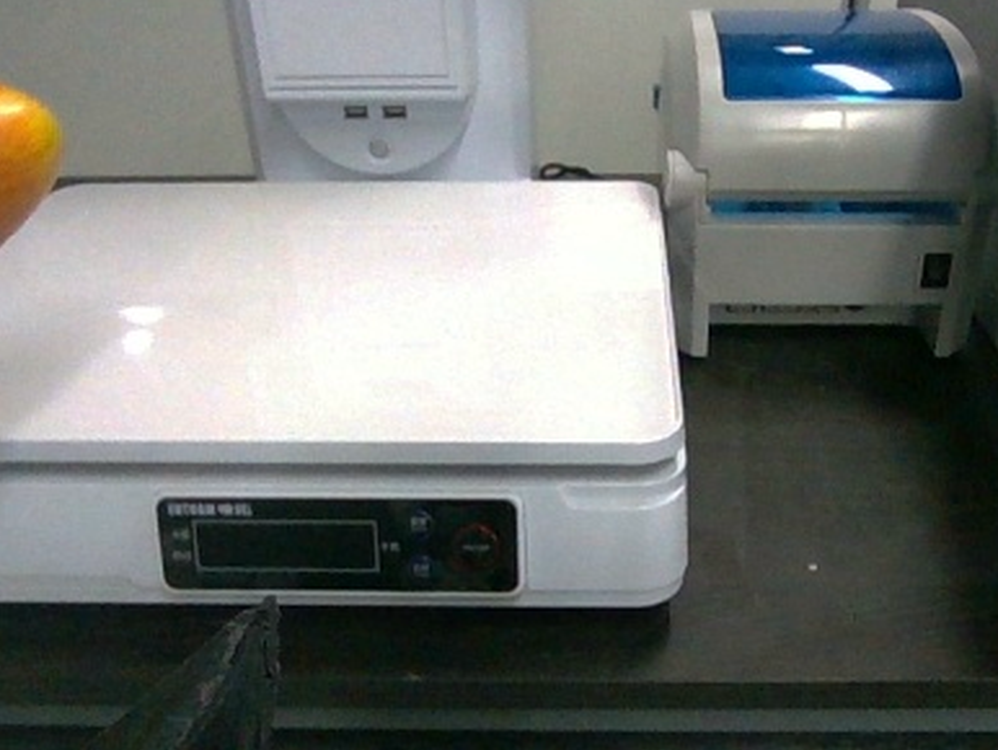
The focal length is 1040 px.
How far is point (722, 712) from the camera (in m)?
0.394
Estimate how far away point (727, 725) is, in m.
0.397
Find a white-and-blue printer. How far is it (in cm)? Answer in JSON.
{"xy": [826, 135], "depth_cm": 54.9}
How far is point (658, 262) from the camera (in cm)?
51.5
